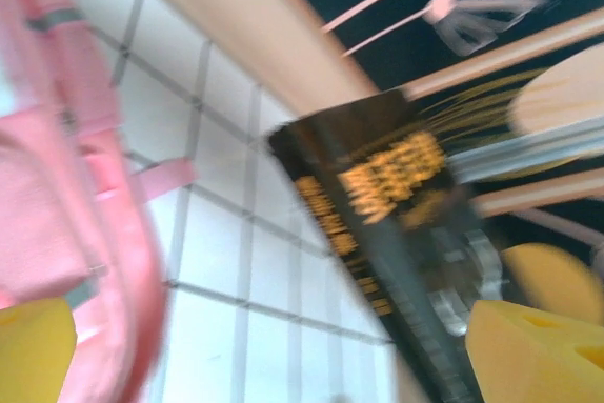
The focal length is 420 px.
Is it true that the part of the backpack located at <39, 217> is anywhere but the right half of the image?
yes
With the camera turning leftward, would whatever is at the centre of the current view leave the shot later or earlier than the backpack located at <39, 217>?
earlier
